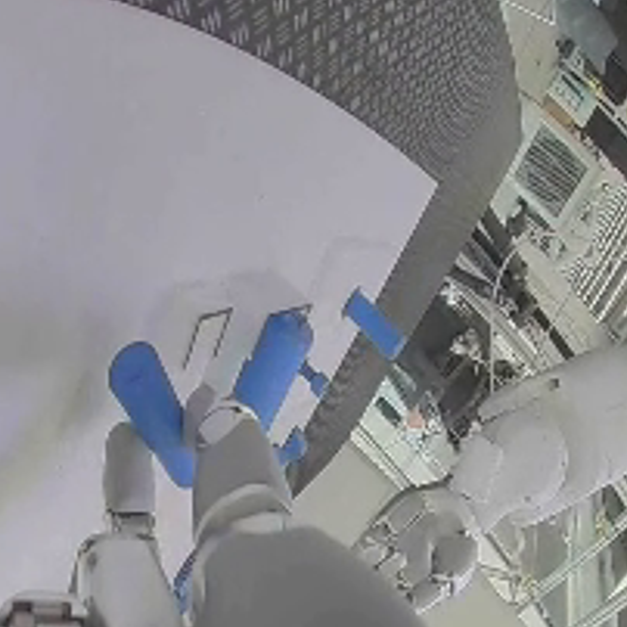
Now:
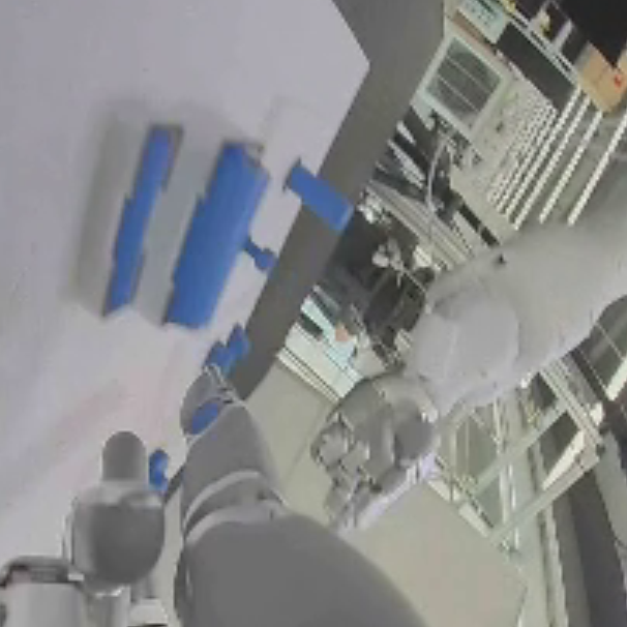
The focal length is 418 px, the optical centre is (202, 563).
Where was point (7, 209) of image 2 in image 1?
[80, 383]
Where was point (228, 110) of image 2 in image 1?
[281, 265]
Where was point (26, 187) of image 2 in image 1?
[95, 366]
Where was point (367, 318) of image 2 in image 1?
[443, 404]
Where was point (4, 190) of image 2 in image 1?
[77, 371]
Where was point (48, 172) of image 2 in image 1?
[113, 352]
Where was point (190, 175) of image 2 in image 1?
[238, 341]
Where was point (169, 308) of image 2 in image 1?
hidden
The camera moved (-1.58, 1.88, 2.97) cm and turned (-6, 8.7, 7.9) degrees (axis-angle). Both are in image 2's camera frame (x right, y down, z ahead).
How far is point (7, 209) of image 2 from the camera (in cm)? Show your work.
Match in image 1: (80, 383)
Lens distortion: too large to triangulate
Depth ≈ 8.3 cm
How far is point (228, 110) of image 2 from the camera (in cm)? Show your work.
Match in image 1: (281, 265)
Lens distortion: too large to triangulate
Depth ≈ 13.0 cm
